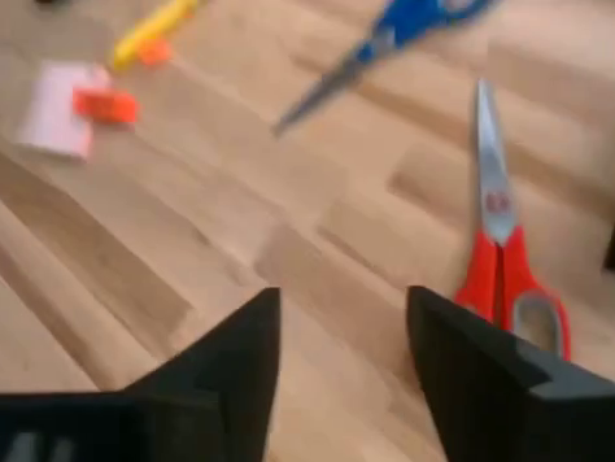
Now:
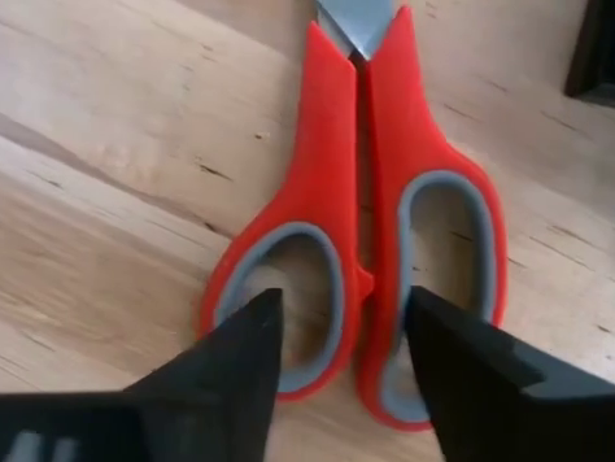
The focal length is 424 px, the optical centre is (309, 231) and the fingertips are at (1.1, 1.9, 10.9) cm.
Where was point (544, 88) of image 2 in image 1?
[592, 265]
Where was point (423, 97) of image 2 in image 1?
[527, 261]
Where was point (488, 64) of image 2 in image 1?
[563, 252]
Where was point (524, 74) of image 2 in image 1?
[582, 259]
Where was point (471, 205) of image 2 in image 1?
[551, 314]
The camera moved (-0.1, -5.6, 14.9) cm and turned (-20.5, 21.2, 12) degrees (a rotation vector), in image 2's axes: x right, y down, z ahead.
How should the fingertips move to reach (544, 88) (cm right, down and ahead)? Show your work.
In image 1: (592, 265)
Lens distortion: small
Corrected for the turn = (592, 265) rotated by (20.5, -21.2, -12) degrees = (397, 77)
Parallax in x = 397 − 544 = -147 px
Pixels from centre = 397 − 309 = 88 px
Depth = (focal length × move right − pixels from centre × move ahead) ÷ parallax = (424 × (-0.1) − 88 × 14.9) ÷ (-147) = (-42.4 − 1311.2) ÷ (-147) = -1353.6 ÷ (-147) = 9.2 cm
Right of the camera = (x − centre x) × depth ÷ focal length = (544 − 309) × 9.2 ÷ 424 = 5.1 cm
Down from the camera = (y − centre y) × depth ÷ focal length = (88 − 231) × 9.2 ÷ 424 = -3.1 cm
Offset = (right, down, depth) − fingertips = (5.1, -3.1, 9.2) − (1.1, 1.9, 10.9) = (4.0, -5.0, -1.7) cm
Between the fingers? no
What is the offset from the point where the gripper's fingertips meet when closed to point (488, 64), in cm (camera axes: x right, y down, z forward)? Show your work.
In image 1: (563, 252)
Lens distortion: small
Corrected for the turn = (563, 252) rotated by (20.5, -21.2, -12) degrees = (374, 68)
Parallax in x = 374 − 488 = -114 px
Pixels from centre = 374 − 309 = 65 px
Depth = (focal length × move right − pixels from centre × move ahead) ÷ parallax = (424 × (-0.1) − 65 × 14.9) ÷ (-114) = (-42.4 − 968.5) ÷ (-114) = -1010.9 ÷ (-114) = 8.9 cm
Right of the camera = (x − centre x) × depth ÷ focal length = (488 − 309) × 8.9 ÷ 424 = 3.8 cm
Down from the camera = (y − centre y) × depth ÷ focal length = (64 − 231) × 8.9 ÷ 424 = -3.5 cm
Offset = (right, down, depth) − fingertips = (3.8, -3.5, 8.9) − (1.1, 1.9, 10.9) = (2.7, -5.4, -2.0) cm
Between the fingers? no
